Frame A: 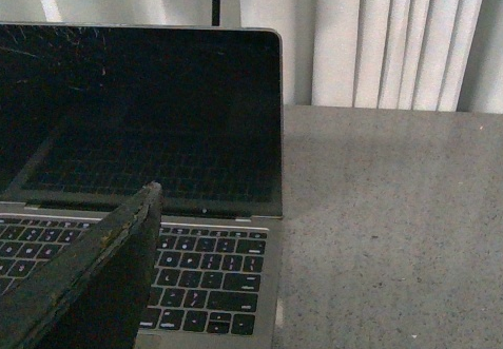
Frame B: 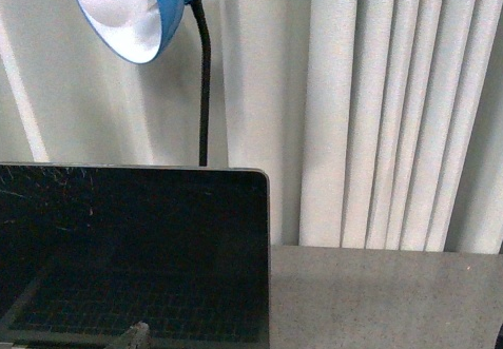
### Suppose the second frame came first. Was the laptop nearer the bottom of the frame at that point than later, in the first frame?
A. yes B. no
A. yes

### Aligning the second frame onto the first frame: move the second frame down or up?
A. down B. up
B. up

